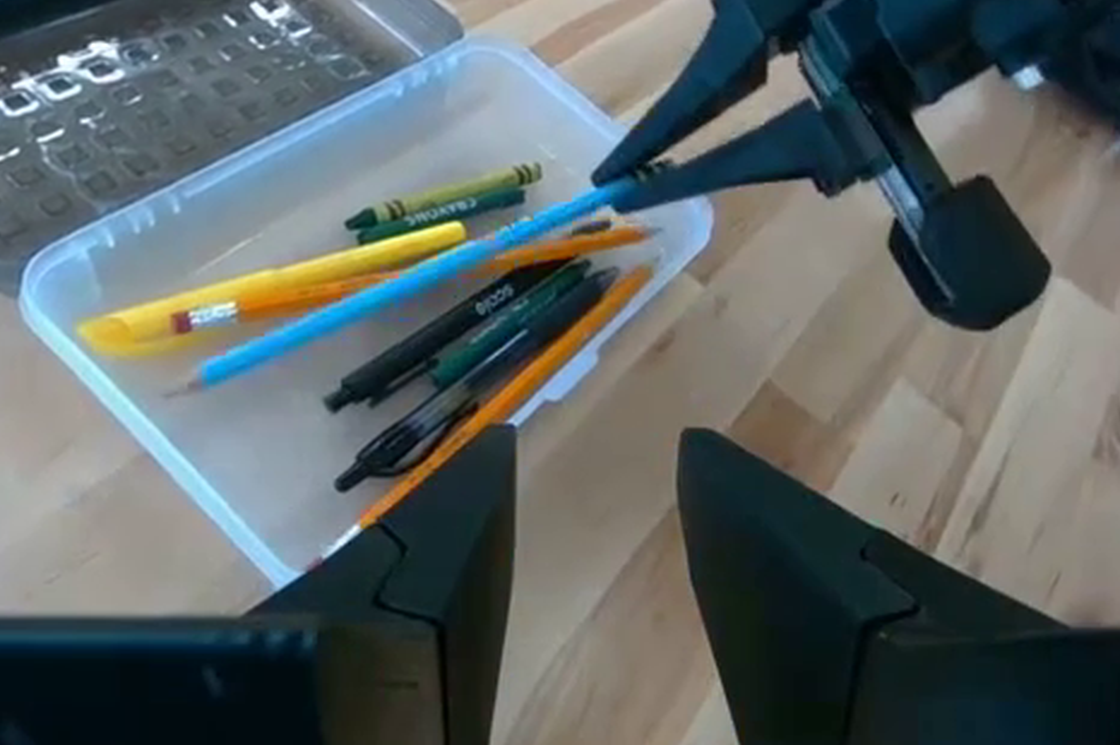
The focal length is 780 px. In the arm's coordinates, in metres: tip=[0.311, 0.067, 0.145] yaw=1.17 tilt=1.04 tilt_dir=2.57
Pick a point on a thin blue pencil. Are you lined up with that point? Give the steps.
Thin blue pencil: at (400, 287)
Where the gripper would land if lowered vertically: (429, 714)
Offset right in the image ≈ -0.027 m
Offset up in the image ≈ 0.127 m
Image right, in the arm's axes = (cos(yaw), sin(yaw)) = (cos(1.17), sin(1.17)) = (0.390, 0.921)
Image up, in the arm's axes = (-sin(yaw), cos(yaw)) = (-0.921, 0.390)
Move = offset right × image right + offset up × image up = -0.027 × (0.390, 0.921) + 0.127 × (-0.921, 0.390) = (-0.127, 0.025) m
New position = tip + move = (0.311, 0.067) + (-0.127, 0.025) = (0.184, 0.092) m
Distance to move = √((-0.127)² + 0.025²) = 0.129 m
Lined up (within 0.02 m)? 0.129 ≥ 0.02, so no
